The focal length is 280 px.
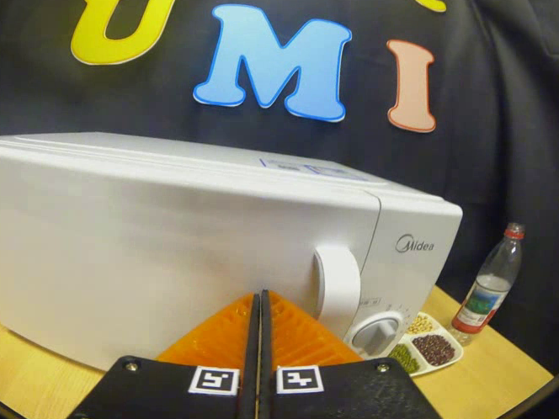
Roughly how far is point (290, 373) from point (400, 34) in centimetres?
86.1

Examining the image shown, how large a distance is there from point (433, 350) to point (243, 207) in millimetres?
359

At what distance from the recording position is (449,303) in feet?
1.380

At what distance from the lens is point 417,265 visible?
163 mm

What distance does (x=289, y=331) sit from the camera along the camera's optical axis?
11.0cm

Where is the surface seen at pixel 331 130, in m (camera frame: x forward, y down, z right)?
(0.603, -0.206, 0.121)

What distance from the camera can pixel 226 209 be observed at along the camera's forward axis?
0.133m

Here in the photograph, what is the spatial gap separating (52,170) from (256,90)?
52.4 cm

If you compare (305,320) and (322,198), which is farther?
(322,198)

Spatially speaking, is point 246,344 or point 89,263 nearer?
point 246,344

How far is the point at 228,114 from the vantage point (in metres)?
0.554

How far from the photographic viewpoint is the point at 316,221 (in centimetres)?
14.2

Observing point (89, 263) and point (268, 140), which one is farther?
point (268, 140)

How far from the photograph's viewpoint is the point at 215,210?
13.2 cm

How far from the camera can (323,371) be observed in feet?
0.238

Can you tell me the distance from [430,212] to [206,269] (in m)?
0.137

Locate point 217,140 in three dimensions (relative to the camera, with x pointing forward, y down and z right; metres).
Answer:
(0.565, -0.168, -0.133)

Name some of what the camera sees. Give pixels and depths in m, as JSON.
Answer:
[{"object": "microwave", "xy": [156, 243], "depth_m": 0.132}, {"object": "bottle", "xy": [488, 281], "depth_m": 0.278}]
